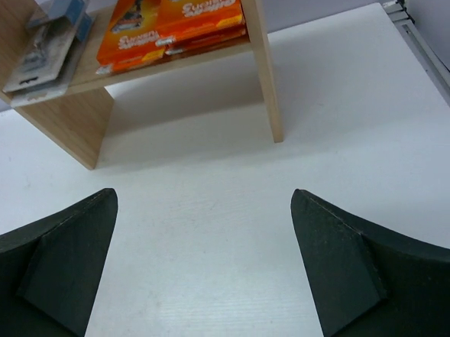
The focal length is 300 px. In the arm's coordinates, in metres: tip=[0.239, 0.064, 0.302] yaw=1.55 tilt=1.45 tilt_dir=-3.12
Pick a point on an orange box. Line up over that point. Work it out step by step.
Orange box: pixel (201, 4)
Spot straight below the gripper: (280, 288)
Error right in the picture ≈ -0.019 m
Error up in the picture ≈ 0.264 m
Picture right, in the arm's axes = (cos(yaw), sin(yaw)) = (cos(1.55), sin(1.55)) = (0.021, 1.000)
Picture up, in the arm's axes = (-sin(yaw), cos(yaw)) = (-1.000, 0.021)
Move = error right · picture right + error up · picture up = -0.019 · (0.021, 1.000) + 0.264 · (-1.000, 0.021) = (-0.264, -0.013) m
Target = tip + move = (0.239, 0.064) + (-0.264, -0.013) = (-0.025, 0.051) m
Distance to move = √((-0.264)² + (-0.013)²) = 0.264 m
Lined up to begin with (within 0.02 m)? 0.264 ≥ 0.02, so no
